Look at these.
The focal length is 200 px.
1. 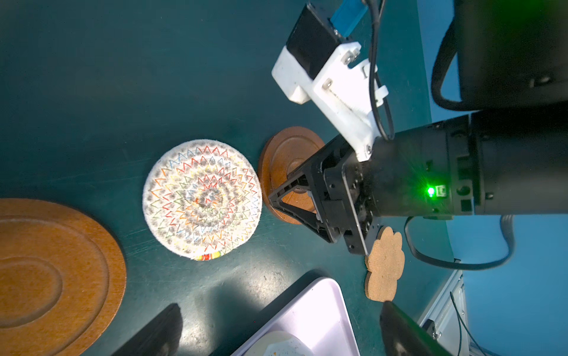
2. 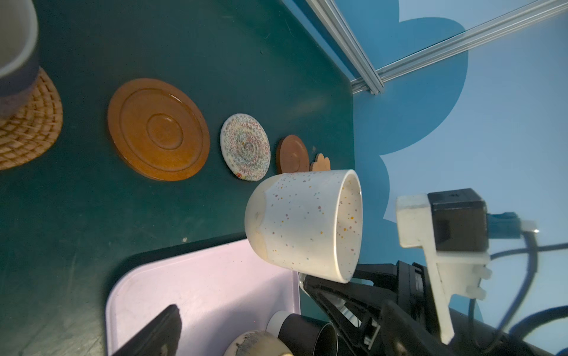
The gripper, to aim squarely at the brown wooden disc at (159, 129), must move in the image up.
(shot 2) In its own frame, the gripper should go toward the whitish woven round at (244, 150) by 5.4 cm to the left and 0.5 cm up.
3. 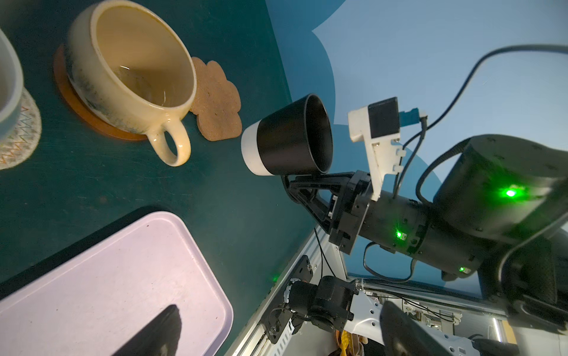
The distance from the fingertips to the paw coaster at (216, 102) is 33.1 cm.
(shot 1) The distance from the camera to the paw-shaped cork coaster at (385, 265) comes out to 34.8 cm.
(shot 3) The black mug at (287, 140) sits 17.7 cm from the gripper's fingertips.
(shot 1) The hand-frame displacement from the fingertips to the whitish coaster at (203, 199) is 6.8 cm to the left, 0.4 cm up and 10.0 cm forward.
